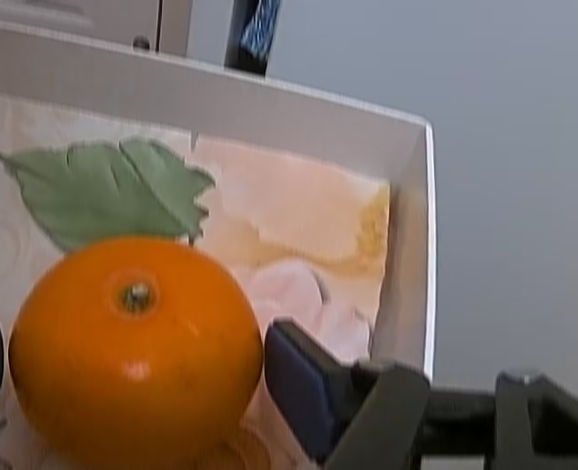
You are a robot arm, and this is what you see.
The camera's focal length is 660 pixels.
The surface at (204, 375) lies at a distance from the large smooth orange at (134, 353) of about 1.4 centimetres.
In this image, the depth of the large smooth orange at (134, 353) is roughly 11.6 centimetres.
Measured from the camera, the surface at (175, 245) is 13.6 centimetres away.
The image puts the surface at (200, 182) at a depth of 21.5 centimetres.
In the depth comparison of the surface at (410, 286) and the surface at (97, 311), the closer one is the surface at (97, 311).
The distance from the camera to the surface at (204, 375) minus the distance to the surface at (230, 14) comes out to -15.3 centimetres.
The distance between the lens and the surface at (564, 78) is 27.2 centimetres.
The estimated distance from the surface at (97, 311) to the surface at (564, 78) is 23.4 centimetres.
